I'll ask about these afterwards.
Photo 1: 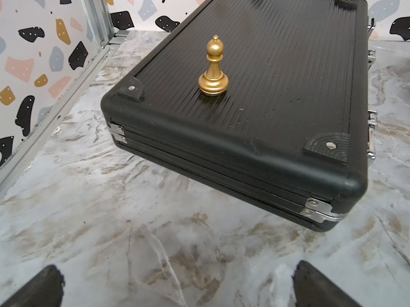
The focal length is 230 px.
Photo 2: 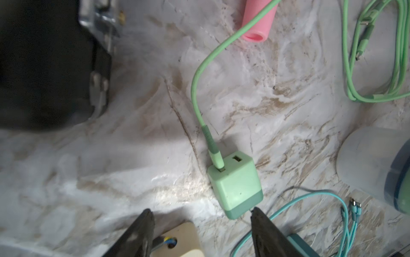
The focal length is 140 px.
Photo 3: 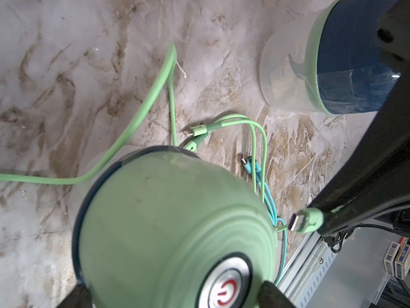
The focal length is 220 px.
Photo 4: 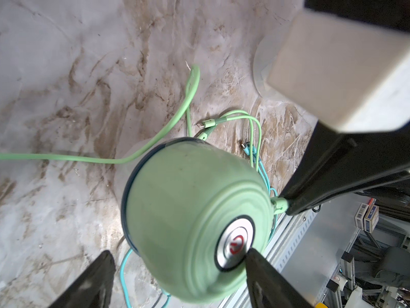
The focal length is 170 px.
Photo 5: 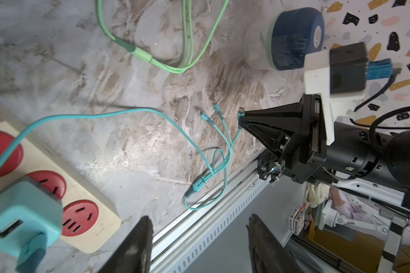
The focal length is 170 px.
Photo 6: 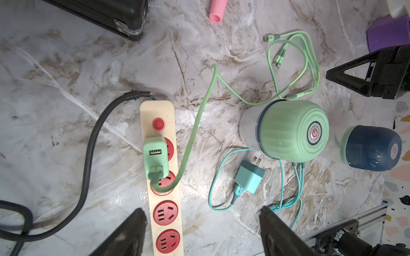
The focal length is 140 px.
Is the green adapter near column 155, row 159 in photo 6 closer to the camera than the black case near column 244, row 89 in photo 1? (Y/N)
Y
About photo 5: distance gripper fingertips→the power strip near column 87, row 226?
approximately 15.5 cm
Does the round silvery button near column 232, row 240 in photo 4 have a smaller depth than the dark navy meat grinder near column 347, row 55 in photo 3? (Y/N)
Y
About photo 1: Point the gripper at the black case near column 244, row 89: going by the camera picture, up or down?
up
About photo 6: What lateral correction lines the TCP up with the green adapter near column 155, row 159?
5.2 cm to the left
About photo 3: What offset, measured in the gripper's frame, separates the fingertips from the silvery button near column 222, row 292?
1.7 cm to the right, 1.6 cm up, 1.1 cm back
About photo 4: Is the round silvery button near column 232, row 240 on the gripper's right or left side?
right
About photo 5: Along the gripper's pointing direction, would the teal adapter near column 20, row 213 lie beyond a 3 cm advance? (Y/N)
N
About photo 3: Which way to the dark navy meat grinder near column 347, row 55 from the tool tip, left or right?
right
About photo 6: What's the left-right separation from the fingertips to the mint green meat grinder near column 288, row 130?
11.0 cm to the right
